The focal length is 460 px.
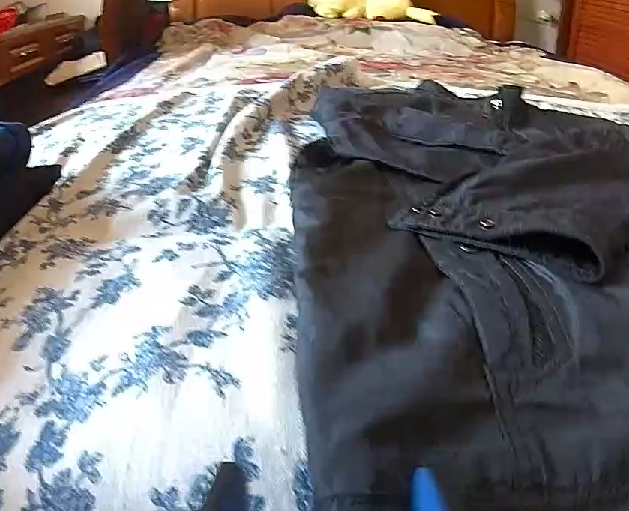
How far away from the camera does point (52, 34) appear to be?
148.7 cm

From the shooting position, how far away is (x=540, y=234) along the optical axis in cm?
24.7

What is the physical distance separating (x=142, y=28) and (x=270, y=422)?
5.321 ft

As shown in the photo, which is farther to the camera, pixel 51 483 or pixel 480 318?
pixel 480 318

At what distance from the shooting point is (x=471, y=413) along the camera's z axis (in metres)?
0.138

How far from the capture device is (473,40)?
153.9cm

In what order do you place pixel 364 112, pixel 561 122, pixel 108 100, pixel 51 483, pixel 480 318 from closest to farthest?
pixel 51 483, pixel 480 318, pixel 364 112, pixel 561 122, pixel 108 100

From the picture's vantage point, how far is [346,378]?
0.466 feet

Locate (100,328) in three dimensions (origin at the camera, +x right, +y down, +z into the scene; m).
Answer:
(-0.104, 0.031, 0.206)

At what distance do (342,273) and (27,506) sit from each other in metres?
0.162

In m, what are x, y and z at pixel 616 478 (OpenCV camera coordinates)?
(0.106, 0.072, 0.121)

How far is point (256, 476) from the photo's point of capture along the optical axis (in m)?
0.131

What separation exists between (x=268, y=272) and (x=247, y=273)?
0.013 metres

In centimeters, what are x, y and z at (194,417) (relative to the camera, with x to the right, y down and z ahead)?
(-4.3, 5.5, 14.9)

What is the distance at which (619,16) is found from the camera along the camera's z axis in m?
1.204

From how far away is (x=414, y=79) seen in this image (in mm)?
873

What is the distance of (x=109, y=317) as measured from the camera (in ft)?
0.706

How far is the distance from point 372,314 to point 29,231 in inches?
11.64

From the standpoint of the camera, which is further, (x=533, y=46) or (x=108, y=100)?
(x=533, y=46)

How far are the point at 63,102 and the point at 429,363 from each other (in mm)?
1408

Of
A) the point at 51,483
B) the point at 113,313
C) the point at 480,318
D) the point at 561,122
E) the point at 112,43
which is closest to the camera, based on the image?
the point at 51,483

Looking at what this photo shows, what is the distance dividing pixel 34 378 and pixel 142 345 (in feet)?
0.185

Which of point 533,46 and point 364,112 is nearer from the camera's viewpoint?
point 364,112
